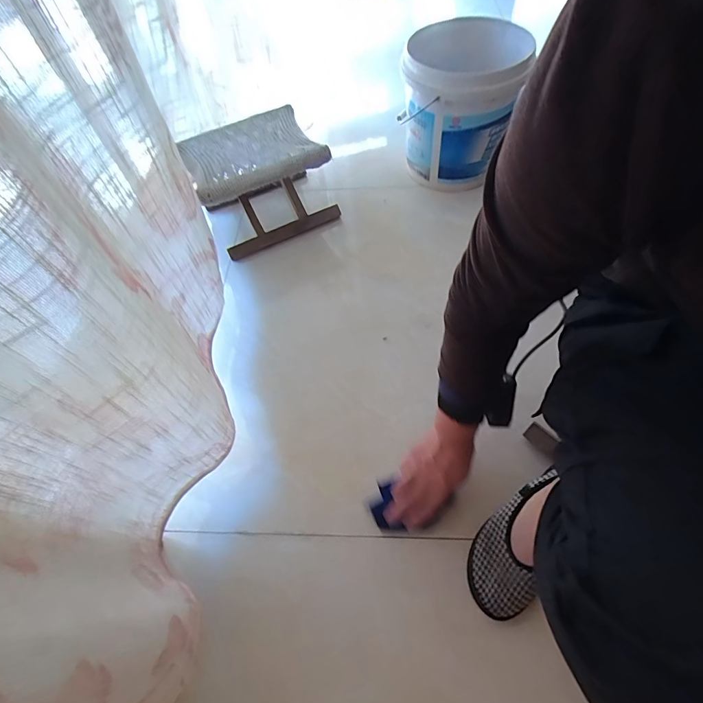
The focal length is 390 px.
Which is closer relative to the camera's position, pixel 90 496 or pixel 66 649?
pixel 66 649

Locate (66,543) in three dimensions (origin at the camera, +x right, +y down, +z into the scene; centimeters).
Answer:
(-26.7, 18.0, 36.5)

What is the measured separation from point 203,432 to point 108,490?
118mm

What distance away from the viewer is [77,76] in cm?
37.0

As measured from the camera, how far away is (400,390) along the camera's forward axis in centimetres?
68.6

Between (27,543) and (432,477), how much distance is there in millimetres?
437

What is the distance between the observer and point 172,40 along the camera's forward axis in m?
0.644

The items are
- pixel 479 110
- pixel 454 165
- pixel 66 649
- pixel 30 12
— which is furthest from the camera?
pixel 454 165

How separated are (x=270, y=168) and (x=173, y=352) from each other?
1.622 feet

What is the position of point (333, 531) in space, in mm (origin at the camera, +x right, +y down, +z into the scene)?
(-27, 263, 569)

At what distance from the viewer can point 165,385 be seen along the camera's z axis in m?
0.405

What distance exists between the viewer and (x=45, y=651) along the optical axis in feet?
0.840

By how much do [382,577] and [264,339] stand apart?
460 mm

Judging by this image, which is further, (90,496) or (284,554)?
(284,554)

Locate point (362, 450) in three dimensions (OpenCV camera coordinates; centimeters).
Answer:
(1.7, 15.9, 62.7)

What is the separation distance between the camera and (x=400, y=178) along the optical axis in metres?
1.072

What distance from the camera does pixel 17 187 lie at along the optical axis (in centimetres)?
24.2

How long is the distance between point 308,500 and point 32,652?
372mm

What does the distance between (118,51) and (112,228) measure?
179mm

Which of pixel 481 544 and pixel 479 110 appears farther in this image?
pixel 479 110

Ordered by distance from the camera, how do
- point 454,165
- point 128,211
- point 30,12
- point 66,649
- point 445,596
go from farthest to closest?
1. point 454,165
2. point 445,596
3. point 128,211
4. point 30,12
5. point 66,649

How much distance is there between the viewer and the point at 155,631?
37.5cm

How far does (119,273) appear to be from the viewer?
349 mm
